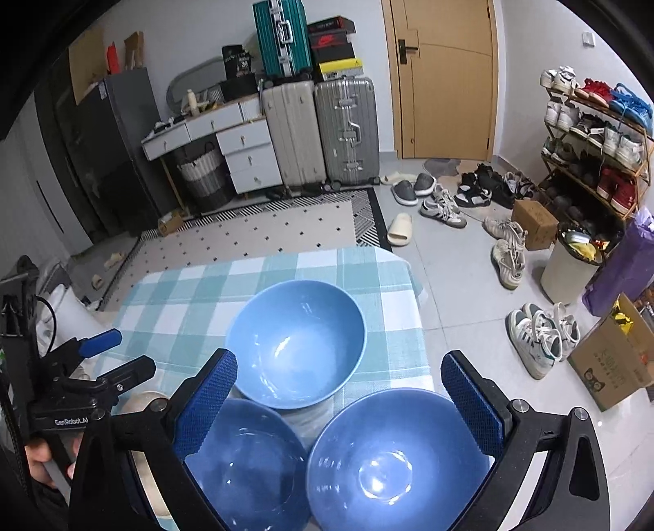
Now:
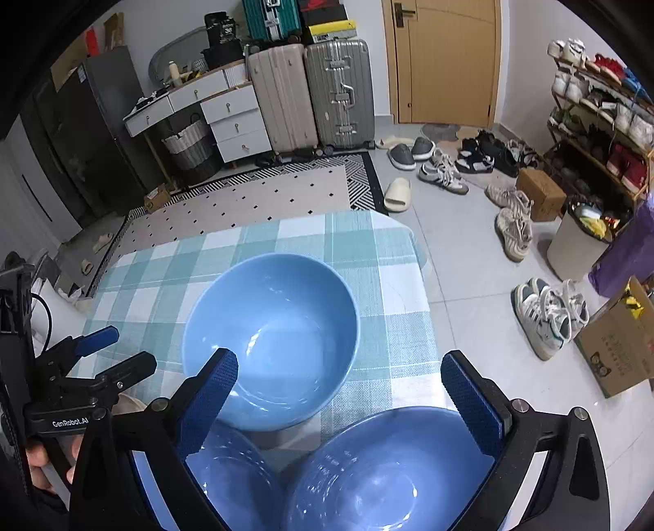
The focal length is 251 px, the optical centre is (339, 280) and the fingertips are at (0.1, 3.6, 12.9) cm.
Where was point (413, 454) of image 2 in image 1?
[407, 436]
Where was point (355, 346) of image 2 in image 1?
[361, 354]
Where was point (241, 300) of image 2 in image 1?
[271, 316]
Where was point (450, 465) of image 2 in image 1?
[444, 446]
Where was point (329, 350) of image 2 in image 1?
[340, 357]
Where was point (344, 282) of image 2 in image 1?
[356, 303]
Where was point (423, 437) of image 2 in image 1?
[417, 421]
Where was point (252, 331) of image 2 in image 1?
[277, 343]
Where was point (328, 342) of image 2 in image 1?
[340, 352]
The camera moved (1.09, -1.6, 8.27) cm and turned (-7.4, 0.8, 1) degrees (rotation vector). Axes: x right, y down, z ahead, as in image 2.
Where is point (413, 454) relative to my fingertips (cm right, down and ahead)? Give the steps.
Match in image 1: (407, 436)
Lens distortion: too large to triangulate
Depth ≈ 19.0 cm
Right of the camera ≈ 7.1 cm
Down from the camera ≈ 16.7 cm
Offset = (right, down, depth) − fingertips = (7.1, 16.7, 19.0) − (0.1, 3.6, 12.9) = (7.0, 13.1, 6.1) cm
Between the fingers? no
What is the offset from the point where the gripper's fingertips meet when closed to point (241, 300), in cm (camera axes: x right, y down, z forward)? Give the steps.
Match in image 1: (271, 316)
Lens distortion: too large to triangulate
Depth ≈ 28.6 cm
Right of the camera ≈ -11.8 cm
Down from the camera ≈ 2.3 cm
Offset = (right, down, depth) − fingertips = (-11.8, 2.3, 28.6) − (0.1, 3.6, 12.9) = (-11.9, -1.3, 15.7) cm
Between the fingers? no
